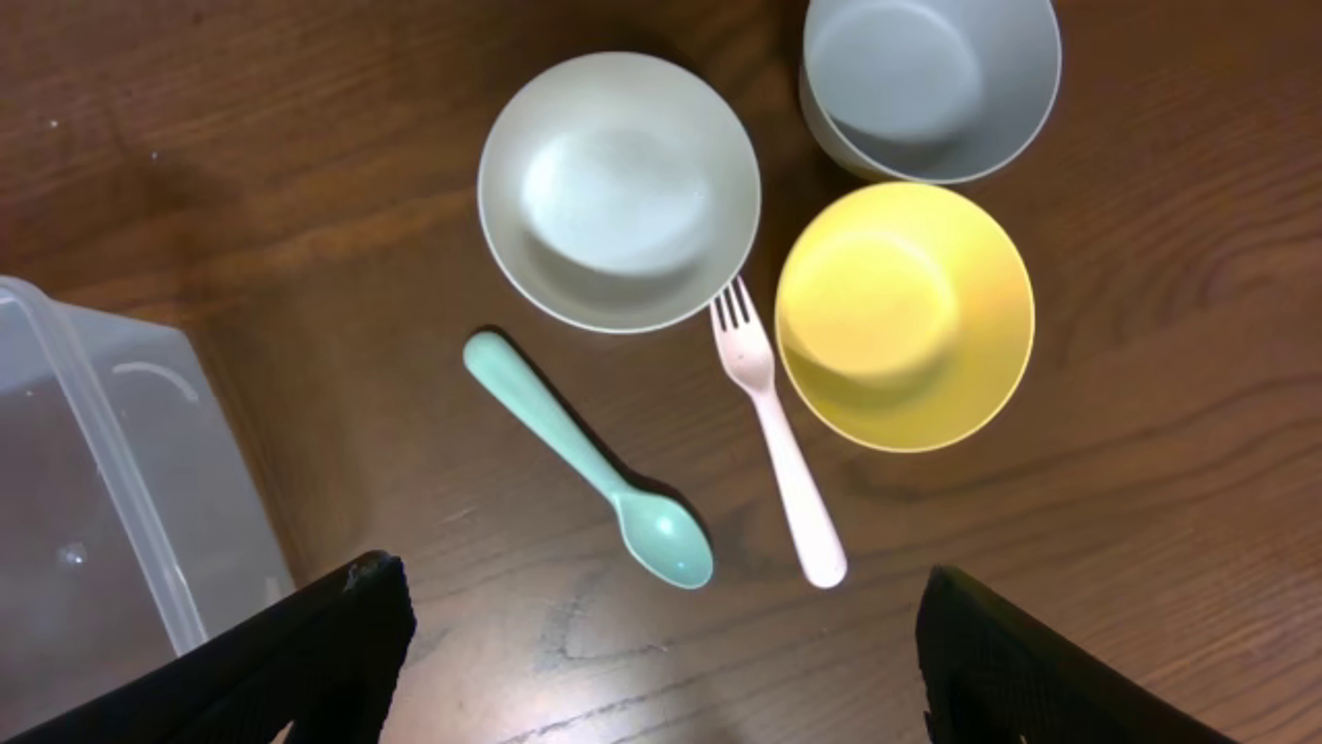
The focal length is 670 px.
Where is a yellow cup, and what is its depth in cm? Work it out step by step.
Pixel: (905, 290)
Endpoints: (904, 184), (904, 451)
Span in pixels = 451 − 184 = 267 px
True span ≈ 12.1 cm
Distance = focal length × true span ÷ span in pixels = 670 × 12.1 ÷ 267 = 30.4 cm
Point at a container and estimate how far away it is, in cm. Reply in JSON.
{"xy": [139, 548], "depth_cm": 20.7}
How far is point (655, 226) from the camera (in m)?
0.33
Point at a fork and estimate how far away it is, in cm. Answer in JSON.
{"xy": [736, 323], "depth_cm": 33.1}
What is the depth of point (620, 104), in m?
0.31
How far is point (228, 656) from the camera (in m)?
0.06
